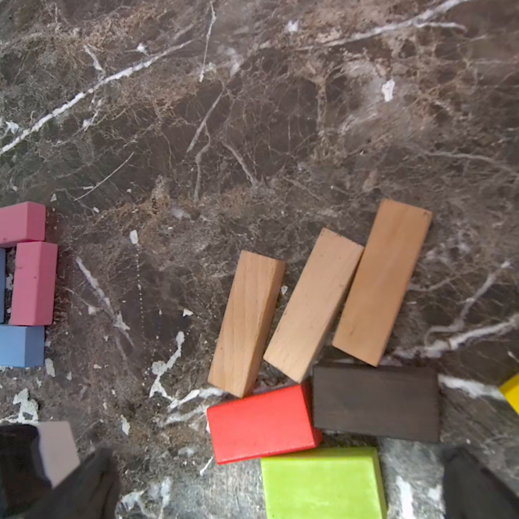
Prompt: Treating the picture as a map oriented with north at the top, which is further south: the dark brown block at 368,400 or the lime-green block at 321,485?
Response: the lime-green block

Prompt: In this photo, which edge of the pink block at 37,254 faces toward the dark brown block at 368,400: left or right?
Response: right

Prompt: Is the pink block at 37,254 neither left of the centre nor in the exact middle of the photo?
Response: no

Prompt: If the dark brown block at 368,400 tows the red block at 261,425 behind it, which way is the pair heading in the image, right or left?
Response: right

